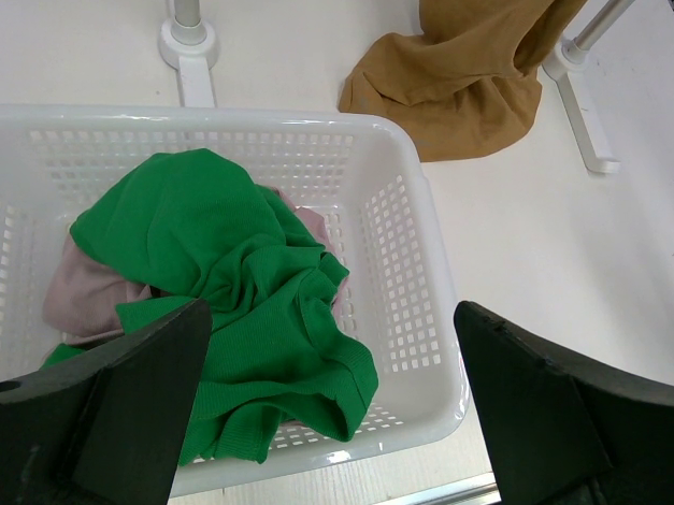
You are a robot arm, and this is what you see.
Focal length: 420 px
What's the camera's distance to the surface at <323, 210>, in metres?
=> 0.437 m
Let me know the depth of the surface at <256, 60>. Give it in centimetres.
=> 48.7 cm
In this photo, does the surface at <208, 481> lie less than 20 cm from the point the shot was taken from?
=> no
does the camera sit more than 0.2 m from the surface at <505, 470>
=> no
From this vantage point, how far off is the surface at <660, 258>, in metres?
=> 0.531 m
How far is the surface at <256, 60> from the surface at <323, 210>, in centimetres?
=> 20.2 cm
